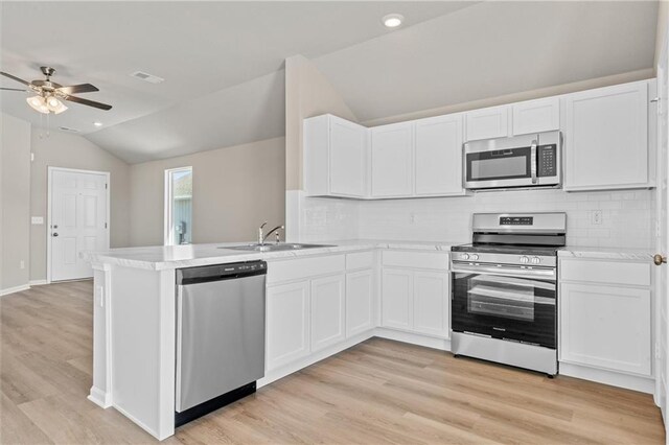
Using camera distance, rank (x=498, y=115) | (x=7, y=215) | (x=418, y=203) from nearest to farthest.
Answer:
1. (x=498, y=115)
2. (x=418, y=203)
3. (x=7, y=215)

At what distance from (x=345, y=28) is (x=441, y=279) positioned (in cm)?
238

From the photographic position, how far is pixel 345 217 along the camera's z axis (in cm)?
459

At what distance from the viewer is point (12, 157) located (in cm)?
622

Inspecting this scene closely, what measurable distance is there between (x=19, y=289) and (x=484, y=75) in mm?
7350

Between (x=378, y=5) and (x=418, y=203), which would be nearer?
(x=378, y=5)

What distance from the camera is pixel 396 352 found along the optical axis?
11.5 ft

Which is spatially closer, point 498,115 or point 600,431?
point 600,431

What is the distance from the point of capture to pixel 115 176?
8289mm

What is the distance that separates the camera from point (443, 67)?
373 centimetres

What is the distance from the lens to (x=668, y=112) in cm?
196

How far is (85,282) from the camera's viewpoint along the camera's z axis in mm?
7168

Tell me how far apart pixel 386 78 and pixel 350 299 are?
2.26m

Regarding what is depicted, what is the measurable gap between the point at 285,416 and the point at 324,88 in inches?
128

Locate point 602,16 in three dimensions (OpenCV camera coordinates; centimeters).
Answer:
(197, -152, 292)

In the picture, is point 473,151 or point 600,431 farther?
point 473,151

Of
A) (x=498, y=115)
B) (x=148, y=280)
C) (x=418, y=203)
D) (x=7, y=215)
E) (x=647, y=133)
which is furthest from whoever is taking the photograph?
(x=7, y=215)

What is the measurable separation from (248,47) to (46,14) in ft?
5.47

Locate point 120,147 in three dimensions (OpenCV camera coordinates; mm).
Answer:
(-4195, -1467, 7770)

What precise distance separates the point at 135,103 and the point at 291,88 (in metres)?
3.01

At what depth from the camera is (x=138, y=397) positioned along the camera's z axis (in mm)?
2252

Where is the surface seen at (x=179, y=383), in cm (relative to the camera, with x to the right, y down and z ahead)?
(-85, 88, 217)

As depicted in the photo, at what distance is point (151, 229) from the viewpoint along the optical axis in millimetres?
8125
